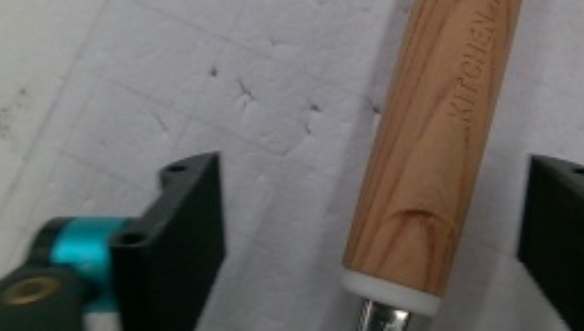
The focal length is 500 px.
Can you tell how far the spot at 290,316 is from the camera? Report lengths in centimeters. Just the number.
10.9
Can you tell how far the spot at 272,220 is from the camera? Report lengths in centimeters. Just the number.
11.2
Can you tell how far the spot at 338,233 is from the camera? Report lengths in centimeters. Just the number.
11.1
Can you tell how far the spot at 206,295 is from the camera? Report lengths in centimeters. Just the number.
8.6
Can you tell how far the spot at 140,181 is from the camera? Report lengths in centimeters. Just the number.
11.6
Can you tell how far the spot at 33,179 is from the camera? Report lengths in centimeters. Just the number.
11.8
